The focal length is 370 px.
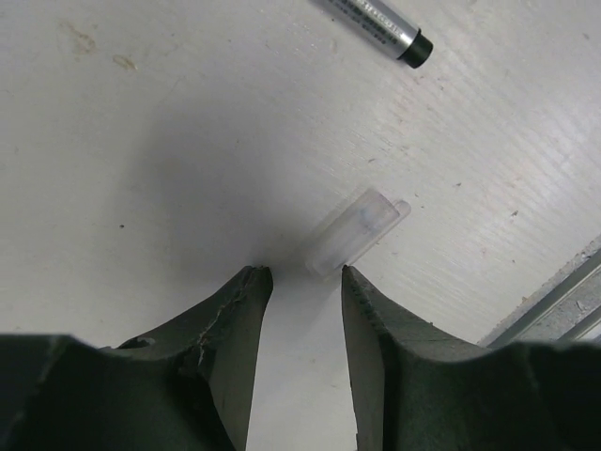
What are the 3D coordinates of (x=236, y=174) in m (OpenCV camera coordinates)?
(-0.023, -0.020, 0.132)

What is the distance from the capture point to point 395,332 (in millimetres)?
82

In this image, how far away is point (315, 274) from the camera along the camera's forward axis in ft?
0.506

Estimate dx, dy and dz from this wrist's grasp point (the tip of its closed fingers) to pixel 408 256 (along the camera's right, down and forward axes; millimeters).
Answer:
(45, -6, 4)

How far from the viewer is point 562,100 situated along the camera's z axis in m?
0.128

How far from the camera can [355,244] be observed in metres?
0.149

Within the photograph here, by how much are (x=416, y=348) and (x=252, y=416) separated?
15.1 centimetres

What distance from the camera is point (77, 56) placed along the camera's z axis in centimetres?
11.2

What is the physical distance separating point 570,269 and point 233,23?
0.573ft

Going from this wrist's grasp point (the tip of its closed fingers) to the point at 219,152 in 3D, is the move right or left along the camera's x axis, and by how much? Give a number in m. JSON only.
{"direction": "left", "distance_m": 0.029}

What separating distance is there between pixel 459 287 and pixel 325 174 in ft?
0.267

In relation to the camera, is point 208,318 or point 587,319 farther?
point 587,319

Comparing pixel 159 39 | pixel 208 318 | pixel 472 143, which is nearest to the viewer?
pixel 208 318

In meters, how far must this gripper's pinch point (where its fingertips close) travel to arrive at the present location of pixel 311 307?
0.021

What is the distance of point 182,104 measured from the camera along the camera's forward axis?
120mm

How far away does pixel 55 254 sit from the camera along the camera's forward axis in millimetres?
142

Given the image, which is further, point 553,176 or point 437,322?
point 437,322

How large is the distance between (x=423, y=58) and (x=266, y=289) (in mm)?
101

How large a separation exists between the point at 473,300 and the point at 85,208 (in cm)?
16.6

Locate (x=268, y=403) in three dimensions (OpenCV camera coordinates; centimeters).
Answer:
(-1.7, 9.0, 18.8)

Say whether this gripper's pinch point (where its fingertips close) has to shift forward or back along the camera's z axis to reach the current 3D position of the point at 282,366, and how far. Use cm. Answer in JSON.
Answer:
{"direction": "forward", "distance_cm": 2.8}

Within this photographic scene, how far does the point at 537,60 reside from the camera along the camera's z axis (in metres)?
0.121

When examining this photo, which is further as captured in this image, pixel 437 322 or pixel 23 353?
pixel 437 322

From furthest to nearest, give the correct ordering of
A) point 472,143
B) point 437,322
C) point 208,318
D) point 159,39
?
point 437,322, point 472,143, point 159,39, point 208,318

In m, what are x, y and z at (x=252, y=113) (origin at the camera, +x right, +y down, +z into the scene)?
(-0.016, -0.039, 0.123)

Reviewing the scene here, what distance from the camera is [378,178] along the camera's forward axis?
0.137 metres

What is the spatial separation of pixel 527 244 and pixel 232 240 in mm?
123
